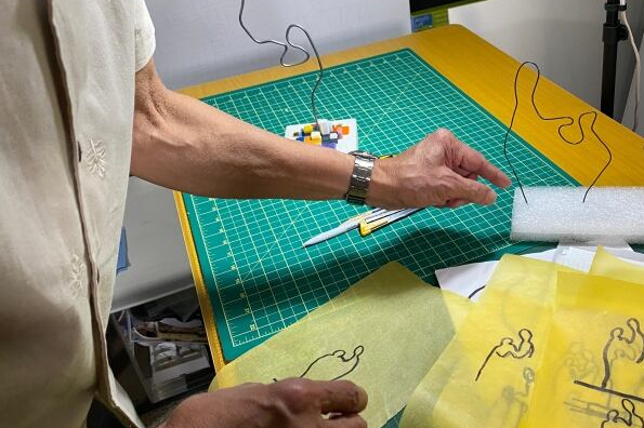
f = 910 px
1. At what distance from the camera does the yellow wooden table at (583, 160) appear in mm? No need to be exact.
1042
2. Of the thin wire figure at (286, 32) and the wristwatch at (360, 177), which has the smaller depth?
wristwatch
